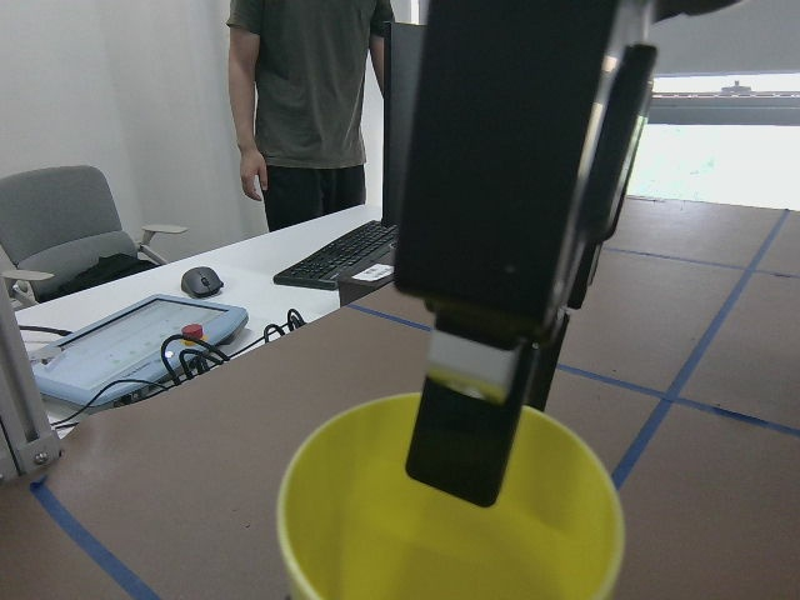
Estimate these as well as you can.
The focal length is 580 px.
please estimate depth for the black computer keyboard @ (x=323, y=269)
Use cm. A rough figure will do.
115
